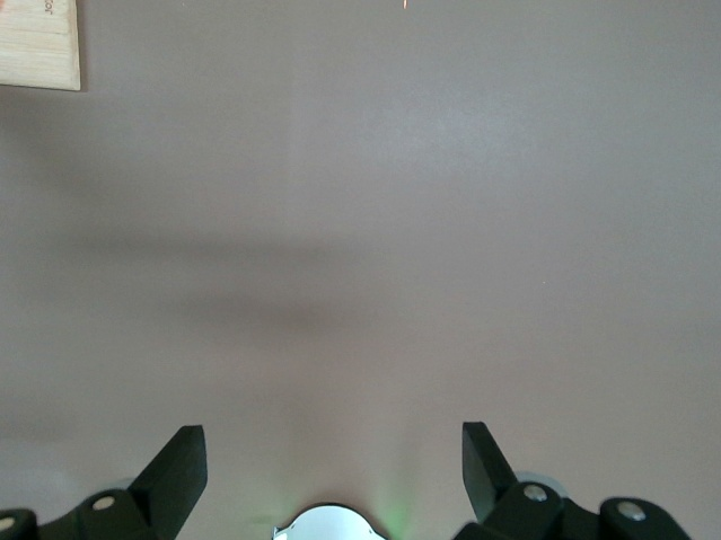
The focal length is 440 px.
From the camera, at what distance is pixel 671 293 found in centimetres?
62.0

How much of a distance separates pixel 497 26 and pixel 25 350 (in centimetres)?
81.2

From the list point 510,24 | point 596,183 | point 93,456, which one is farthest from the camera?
point 93,456

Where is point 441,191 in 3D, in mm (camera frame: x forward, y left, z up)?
(597, -111, 108)

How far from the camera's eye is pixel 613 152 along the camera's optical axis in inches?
22.91

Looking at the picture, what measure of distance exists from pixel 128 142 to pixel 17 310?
307mm

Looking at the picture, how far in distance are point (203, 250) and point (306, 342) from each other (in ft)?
0.647

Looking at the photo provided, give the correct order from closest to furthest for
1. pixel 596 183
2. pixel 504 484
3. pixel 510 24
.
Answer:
pixel 504 484
pixel 510 24
pixel 596 183

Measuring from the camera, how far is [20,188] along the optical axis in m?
0.605

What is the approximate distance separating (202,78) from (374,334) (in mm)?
420

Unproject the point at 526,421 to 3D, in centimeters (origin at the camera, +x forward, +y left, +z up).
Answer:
(66.7, -25.6, -23.3)

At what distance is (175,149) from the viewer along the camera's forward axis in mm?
591

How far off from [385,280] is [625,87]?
406 mm

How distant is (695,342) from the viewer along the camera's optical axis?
2.082 ft

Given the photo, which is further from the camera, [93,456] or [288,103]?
[93,456]

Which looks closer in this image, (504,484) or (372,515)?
(504,484)

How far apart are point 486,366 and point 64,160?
66.5cm

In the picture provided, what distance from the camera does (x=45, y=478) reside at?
703 millimetres

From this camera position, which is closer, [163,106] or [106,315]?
[163,106]

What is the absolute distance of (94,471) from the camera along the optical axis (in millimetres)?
699

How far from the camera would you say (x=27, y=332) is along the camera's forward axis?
650 mm

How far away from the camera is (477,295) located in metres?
0.627

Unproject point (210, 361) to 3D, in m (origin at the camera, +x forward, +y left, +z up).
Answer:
(0.655, 0.225, -0.137)
